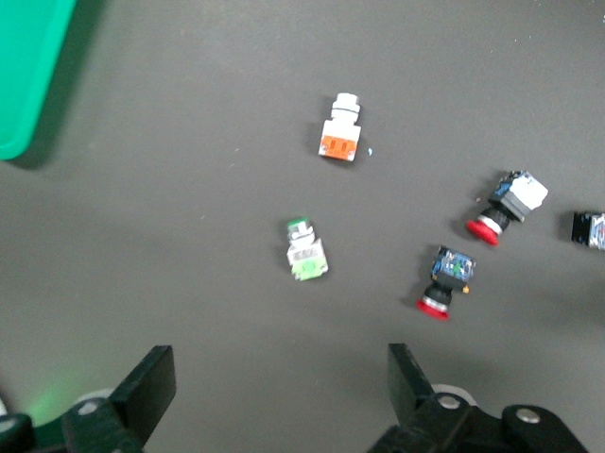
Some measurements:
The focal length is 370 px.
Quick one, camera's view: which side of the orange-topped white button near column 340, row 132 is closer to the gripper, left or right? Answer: left
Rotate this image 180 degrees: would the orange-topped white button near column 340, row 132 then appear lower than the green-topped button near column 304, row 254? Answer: yes
